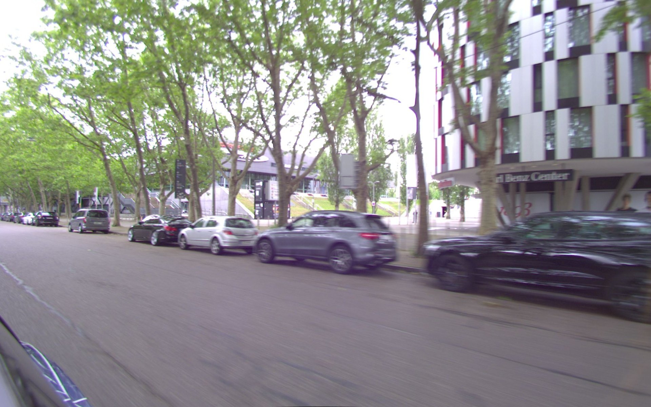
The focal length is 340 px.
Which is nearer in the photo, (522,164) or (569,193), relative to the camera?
(522,164)

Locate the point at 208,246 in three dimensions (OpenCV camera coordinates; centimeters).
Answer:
(-425, 160, 1280)

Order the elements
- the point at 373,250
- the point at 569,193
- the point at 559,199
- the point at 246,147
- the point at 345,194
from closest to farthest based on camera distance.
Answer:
the point at 373,250
the point at 569,193
the point at 559,199
the point at 246,147
the point at 345,194

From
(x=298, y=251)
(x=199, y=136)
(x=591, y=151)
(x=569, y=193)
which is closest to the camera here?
(x=298, y=251)

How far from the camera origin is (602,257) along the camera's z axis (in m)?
5.24

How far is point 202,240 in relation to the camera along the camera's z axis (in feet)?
42.8

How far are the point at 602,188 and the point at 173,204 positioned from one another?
6583cm

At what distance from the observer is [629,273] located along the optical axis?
5.12 m

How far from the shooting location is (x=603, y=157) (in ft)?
65.1

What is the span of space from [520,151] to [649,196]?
1287 cm

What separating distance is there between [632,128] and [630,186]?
24.2 ft

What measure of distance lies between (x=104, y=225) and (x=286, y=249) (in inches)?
845

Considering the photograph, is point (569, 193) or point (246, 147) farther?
point (246, 147)

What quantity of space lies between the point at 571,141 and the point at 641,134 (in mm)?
3310

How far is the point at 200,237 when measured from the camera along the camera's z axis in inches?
516

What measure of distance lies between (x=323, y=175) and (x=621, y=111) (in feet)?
119

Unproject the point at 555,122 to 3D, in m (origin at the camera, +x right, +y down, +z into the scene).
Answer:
(14.69, -4.86, 21.15)

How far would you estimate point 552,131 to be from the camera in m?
21.2

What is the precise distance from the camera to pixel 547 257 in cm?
579

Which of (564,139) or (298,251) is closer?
(298,251)

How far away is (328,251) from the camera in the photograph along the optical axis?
8.96 metres

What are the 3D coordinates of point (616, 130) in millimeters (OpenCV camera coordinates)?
(17104, -4058, 19523)

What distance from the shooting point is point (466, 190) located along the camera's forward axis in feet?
173
